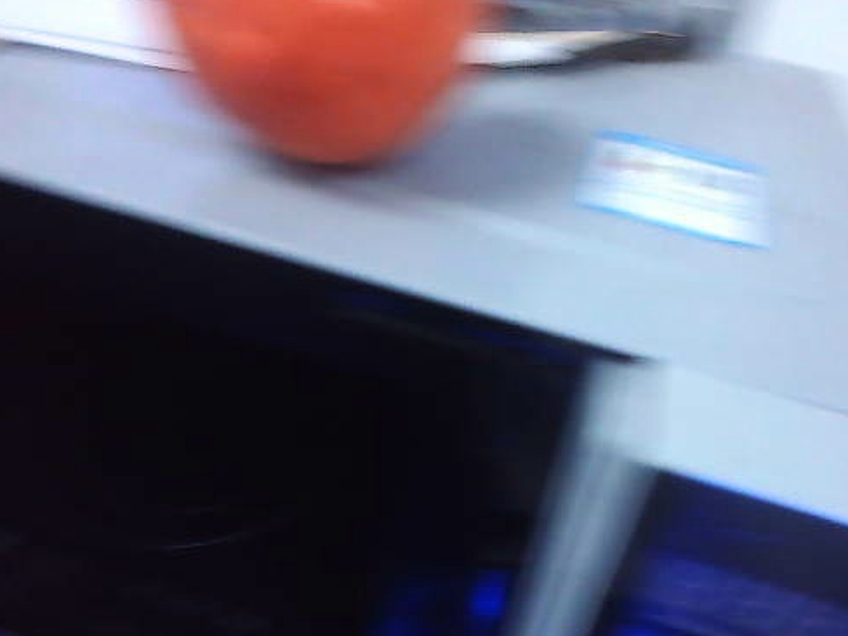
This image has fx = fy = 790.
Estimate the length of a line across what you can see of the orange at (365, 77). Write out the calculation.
Actual span: about 5.6 cm
Edges: (195, 77), (457, 77)
Span in pixels = 457 - 195 = 262 px
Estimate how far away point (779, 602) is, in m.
0.143
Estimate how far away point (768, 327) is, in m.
0.171
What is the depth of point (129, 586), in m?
0.333
